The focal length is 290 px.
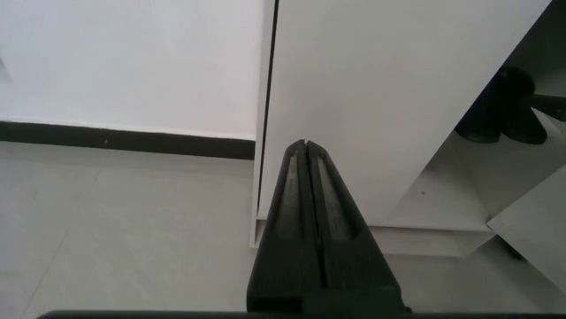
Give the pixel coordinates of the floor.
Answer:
[105, 231]

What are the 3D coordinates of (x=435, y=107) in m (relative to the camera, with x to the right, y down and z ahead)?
(0.186, -0.068, 0.347)

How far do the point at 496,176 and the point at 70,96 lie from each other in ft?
3.100

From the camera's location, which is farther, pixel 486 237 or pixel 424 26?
pixel 486 237

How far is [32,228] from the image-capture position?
2.004ft

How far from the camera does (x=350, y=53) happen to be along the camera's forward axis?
0.963 ft

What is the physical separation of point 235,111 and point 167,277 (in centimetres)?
38.8

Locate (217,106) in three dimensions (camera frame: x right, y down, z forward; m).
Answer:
(-0.148, -0.132, 0.668)

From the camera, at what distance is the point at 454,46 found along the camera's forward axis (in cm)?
28.9

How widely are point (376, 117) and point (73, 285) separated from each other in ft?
2.078

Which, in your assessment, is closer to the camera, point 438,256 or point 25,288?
point 25,288

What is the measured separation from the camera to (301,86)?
12.65 inches

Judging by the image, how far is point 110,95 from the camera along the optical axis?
64.3 centimetres

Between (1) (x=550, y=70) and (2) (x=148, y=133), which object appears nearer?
(1) (x=550, y=70)

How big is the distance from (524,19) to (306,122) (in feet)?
0.776

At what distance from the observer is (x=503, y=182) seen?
22.76 inches

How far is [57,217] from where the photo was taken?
628 mm

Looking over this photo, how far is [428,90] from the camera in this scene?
328mm
